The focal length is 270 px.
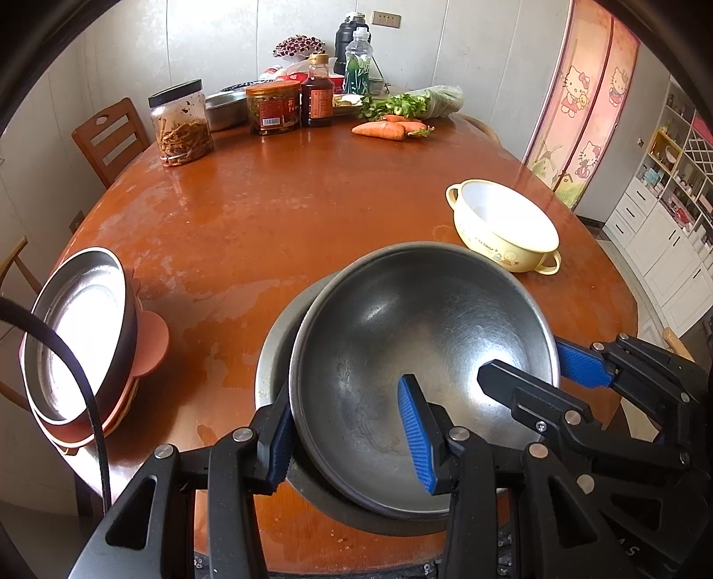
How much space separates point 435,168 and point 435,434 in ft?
1.267

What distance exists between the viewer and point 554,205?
357 millimetres

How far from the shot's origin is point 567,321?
0.210 meters

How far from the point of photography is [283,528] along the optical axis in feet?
0.364

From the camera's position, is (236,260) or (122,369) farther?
(236,260)

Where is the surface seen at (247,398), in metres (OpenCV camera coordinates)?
(-0.065, 0.054, 0.153)

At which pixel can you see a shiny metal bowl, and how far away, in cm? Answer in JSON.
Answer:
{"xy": [424, 356], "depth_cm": 13.9}

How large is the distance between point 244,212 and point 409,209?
177 millimetres

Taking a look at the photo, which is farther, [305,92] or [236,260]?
[305,92]

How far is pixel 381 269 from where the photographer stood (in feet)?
0.412

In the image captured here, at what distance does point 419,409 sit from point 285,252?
0.179m

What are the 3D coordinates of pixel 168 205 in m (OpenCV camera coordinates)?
(-0.234, -0.134, 0.269)

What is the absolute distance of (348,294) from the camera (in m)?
0.121

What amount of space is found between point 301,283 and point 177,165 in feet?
1.166

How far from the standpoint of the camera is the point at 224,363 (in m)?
0.165

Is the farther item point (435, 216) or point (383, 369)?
point (435, 216)

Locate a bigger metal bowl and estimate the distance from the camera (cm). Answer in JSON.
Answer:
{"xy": [276, 352], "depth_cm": 12.3}

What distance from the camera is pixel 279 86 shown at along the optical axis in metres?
0.334

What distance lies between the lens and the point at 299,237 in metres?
0.238
